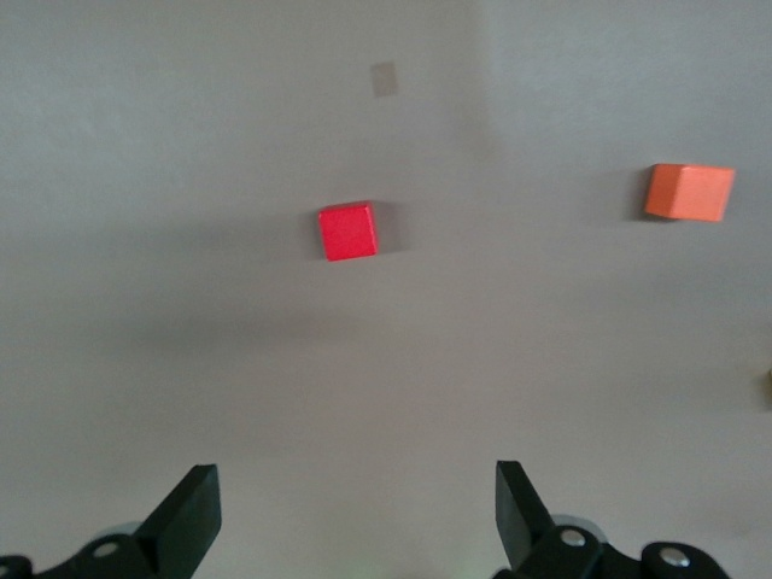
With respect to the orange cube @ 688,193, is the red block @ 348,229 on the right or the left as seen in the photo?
left

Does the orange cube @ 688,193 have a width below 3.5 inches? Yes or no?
Yes.

